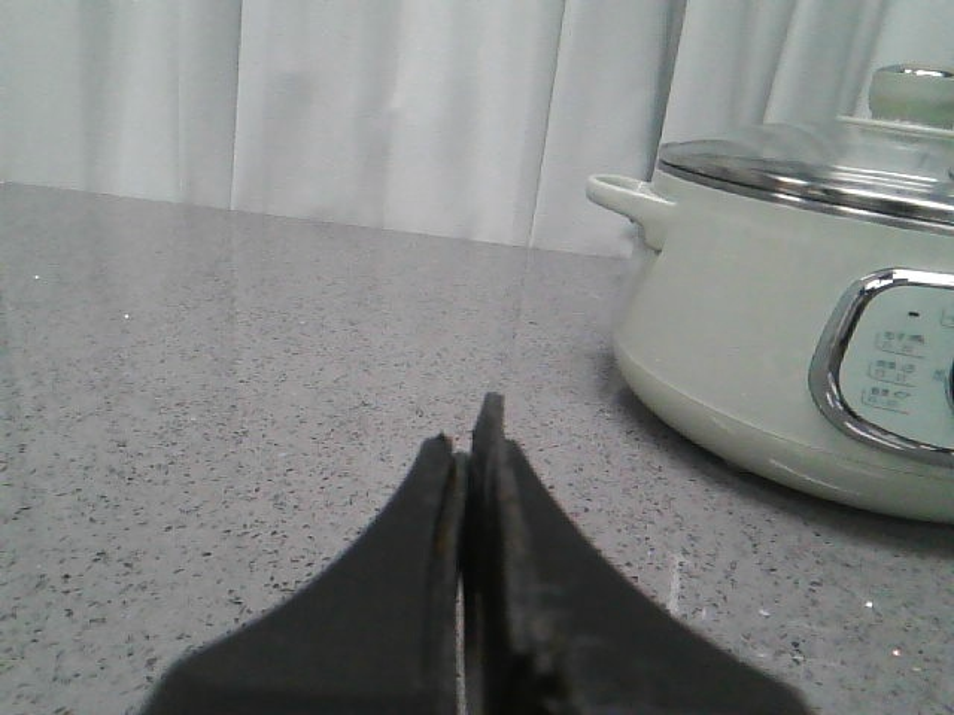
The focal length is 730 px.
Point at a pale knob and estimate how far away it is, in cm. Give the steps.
Position in the image: (913, 93)
Edge pixels: (908, 122), (917, 65)
Span in pixels = sqrt((917 - 908)^2 + (122 - 65)^2) = 58 px
Actual span: about 2.7 cm
Depth = focal length * actual span / span in pixels = 730 * 2.7 / 58 = 34.0 cm
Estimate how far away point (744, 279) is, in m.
0.315
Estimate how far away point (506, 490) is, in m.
0.101
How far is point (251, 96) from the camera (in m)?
0.726
